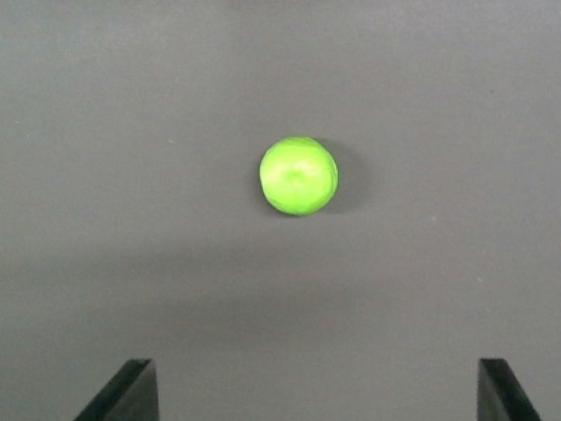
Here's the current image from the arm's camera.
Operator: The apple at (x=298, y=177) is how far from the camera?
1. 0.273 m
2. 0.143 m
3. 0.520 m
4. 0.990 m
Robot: 3.
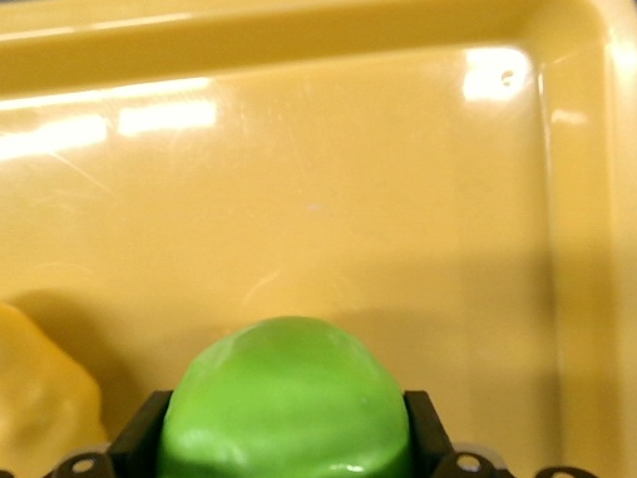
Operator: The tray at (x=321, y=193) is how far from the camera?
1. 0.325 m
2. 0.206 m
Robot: 2.
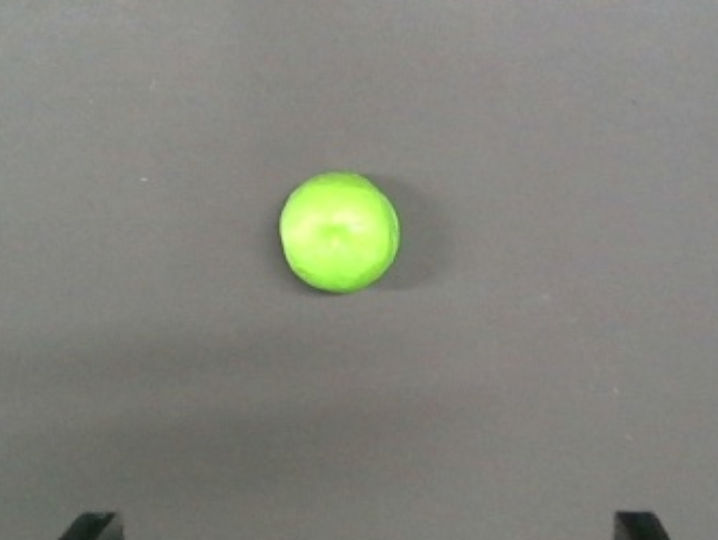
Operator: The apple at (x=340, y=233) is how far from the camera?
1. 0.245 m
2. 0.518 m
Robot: 2.
